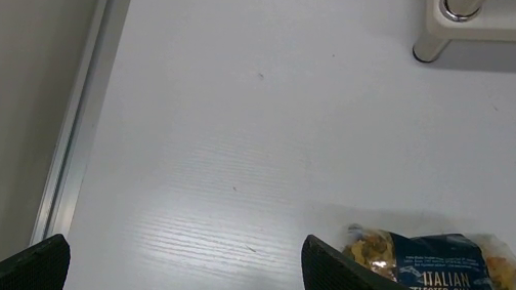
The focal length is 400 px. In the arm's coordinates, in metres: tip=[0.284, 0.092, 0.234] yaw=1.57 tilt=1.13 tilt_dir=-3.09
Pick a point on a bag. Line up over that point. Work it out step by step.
Bag: pixel (472, 273)
Going straight down, the gripper lands at: (223, 273)
Gap right in the picture ≈ 0.179 m
Gap up in the picture ≈ -0.004 m
Picture right, in the arm's axes = (cos(yaw), sin(yaw)) = (cos(1.57), sin(1.57)) = (0.001, 1.000)
Picture up, in the arm's axes = (-sin(yaw), cos(yaw)) = (-1.000, 0.001)
Move = gap right × picture right + gap up × picture up = 0.179 × (0.001, 1.000) + (-0.004) × (-1.000, 0.001) = (0.004, 0.179) m
Goal = tip + move = (0.284, 0.092) + (0.004, 0.179) = (0.288, 0.271) m
Length of the move = √(0.004² + 0.179²) = 0.179 m
Lined up before moving (within 0.02 m)? 0.179 ≥ 0.02, so no
